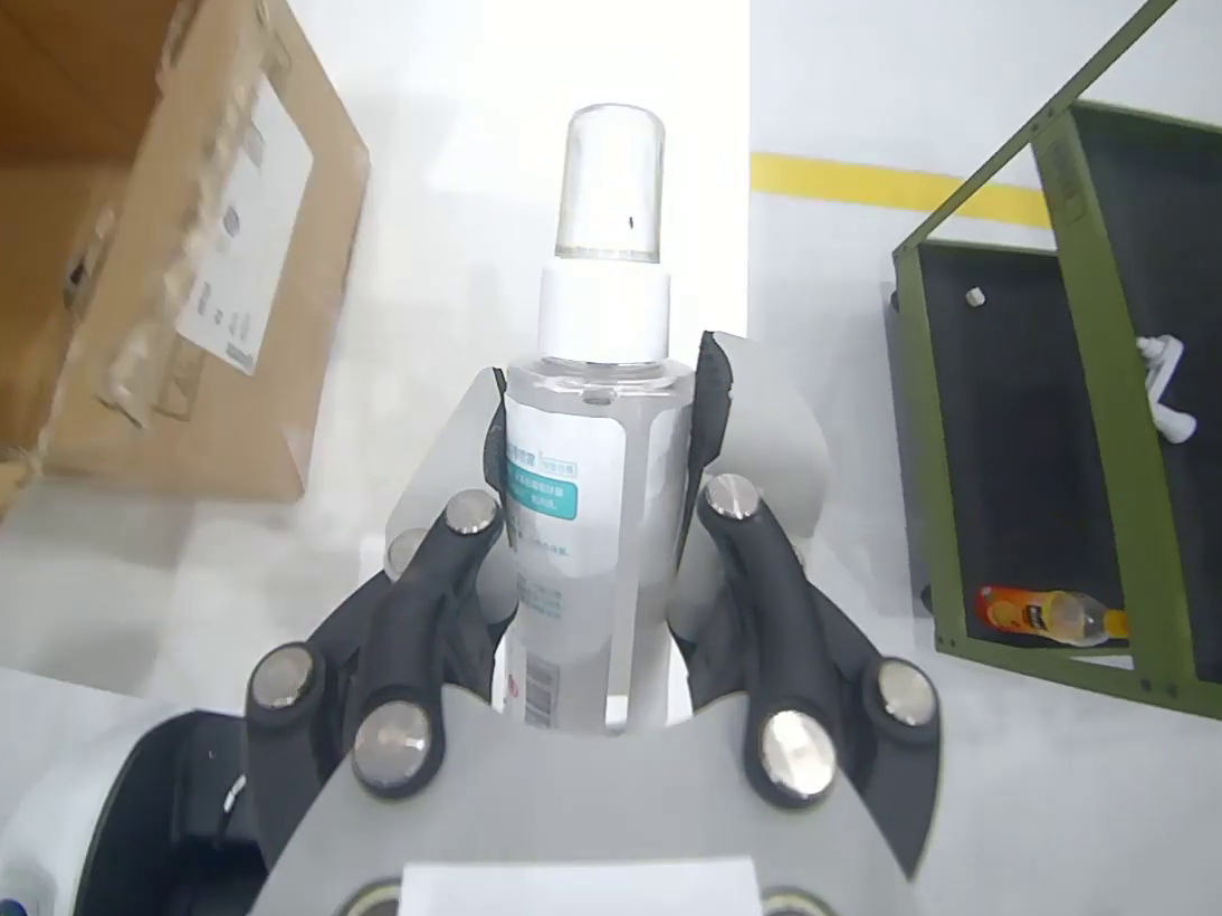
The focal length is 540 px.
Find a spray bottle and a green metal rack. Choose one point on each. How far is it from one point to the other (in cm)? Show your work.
Spray bottle: at (599, 412), depth ≈ 9.8 cm
Green metal rack: at (1041, 474), depth ≈ 80.8 cm
Offset in the image plane ≈ 70.7 cm
Depth offset = 80.8 − 9.8 = 71.0 cm
Total distance = √(offset in the image plane² + depth offset²) = √(70.7² + 71.0²) = 100.2 cm
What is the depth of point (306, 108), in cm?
27.5
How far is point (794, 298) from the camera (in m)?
1.01
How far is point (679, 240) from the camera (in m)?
0.35
